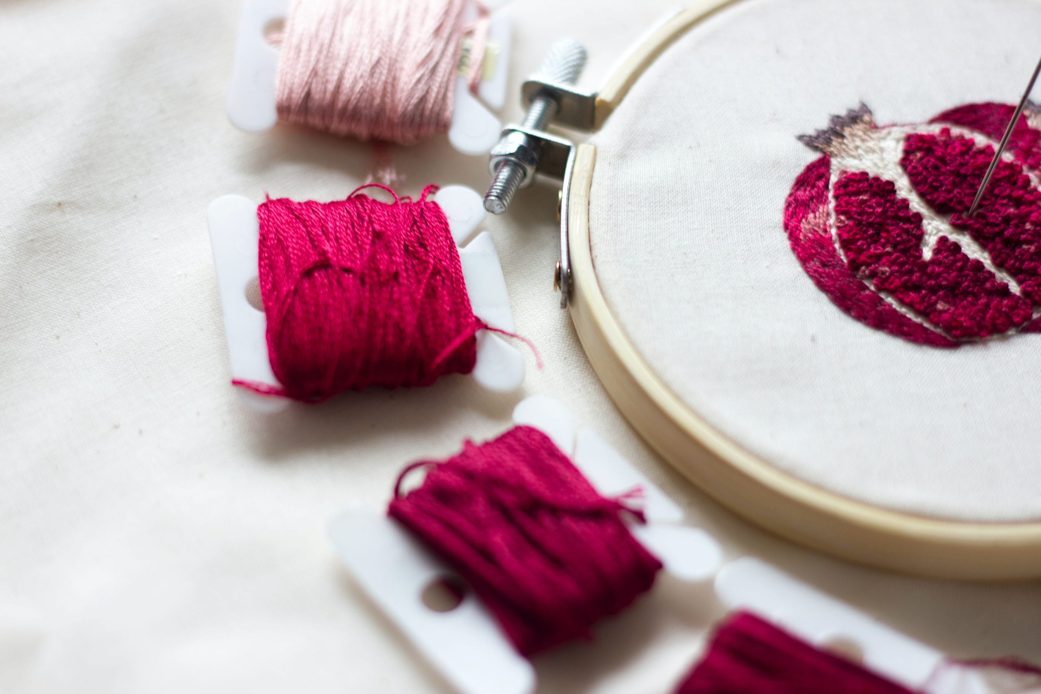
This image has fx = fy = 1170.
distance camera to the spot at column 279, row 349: 140 millimeters.
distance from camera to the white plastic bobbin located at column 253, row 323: 144 millimeters.
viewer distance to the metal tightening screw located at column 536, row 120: 161 millimeters.
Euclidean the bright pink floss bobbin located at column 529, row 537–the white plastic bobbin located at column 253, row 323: 43 millimeters.
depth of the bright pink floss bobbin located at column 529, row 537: 131 millimeters.
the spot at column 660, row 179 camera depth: 151 millimeters.
